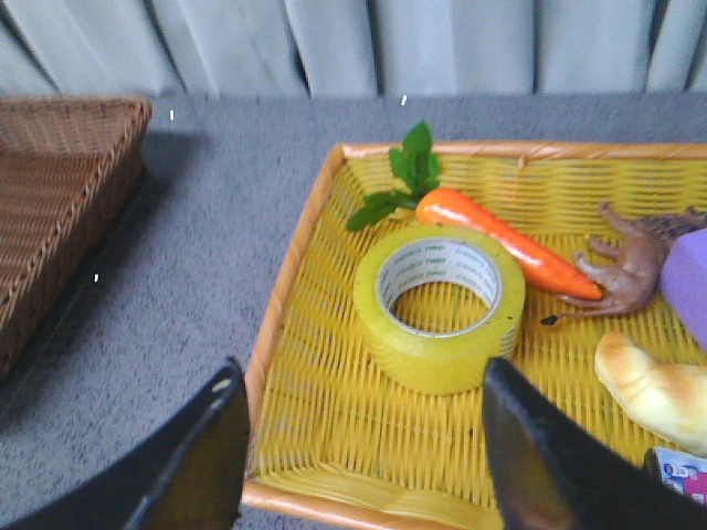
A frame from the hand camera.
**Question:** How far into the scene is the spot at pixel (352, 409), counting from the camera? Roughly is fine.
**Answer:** The spot at pixel (352, 409) sits about 36 centimetres away.

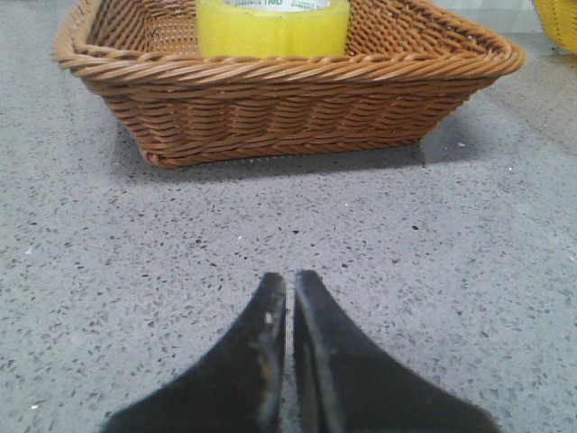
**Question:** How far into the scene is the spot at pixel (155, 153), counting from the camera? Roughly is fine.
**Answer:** The spot at pixel (155, 153) sits about 24 centimetres away.

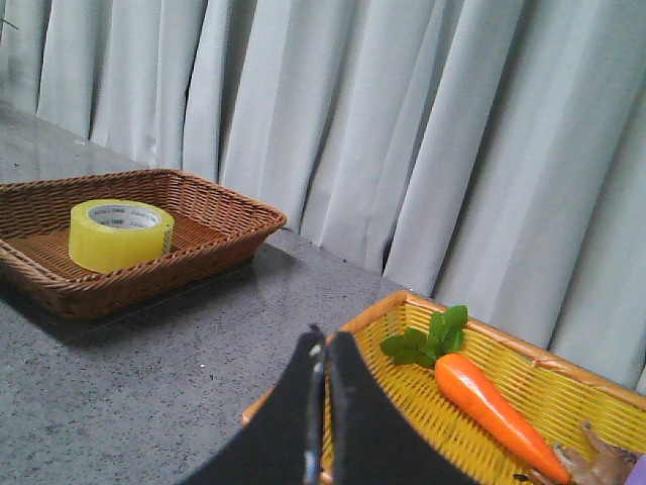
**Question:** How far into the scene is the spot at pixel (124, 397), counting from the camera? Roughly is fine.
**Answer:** The spot at pixel (124, 397) sits about 40 centimetres away.

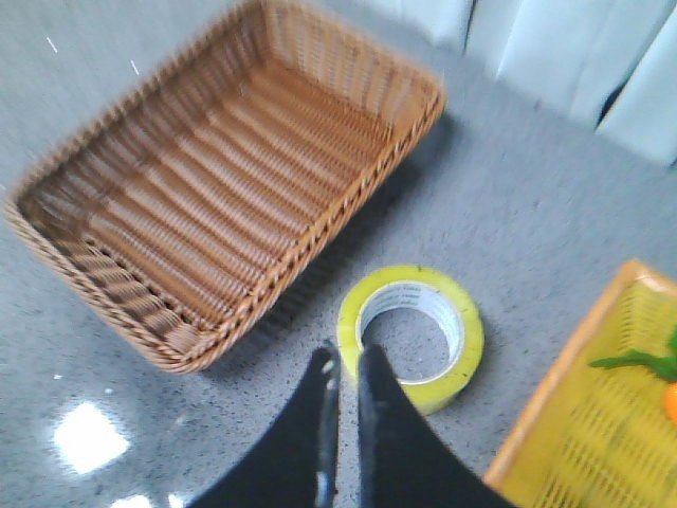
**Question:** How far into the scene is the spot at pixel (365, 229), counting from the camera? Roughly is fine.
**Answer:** The spot at pixel (365, 229) sits about 49 centimetres away.

